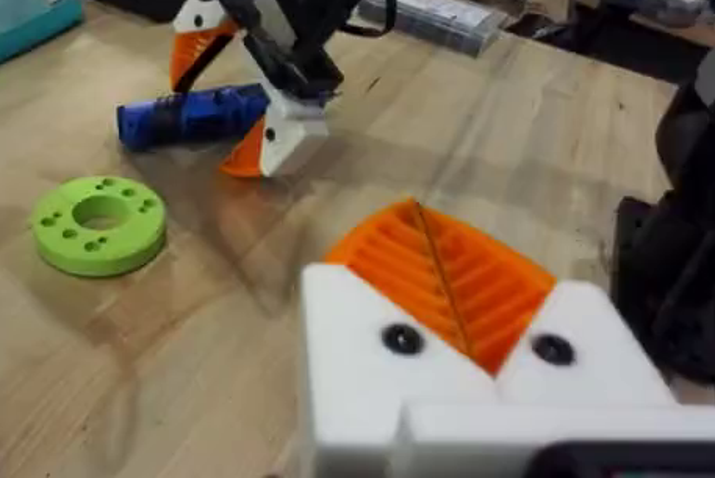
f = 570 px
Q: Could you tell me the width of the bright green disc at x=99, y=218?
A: About 84 millimetres.
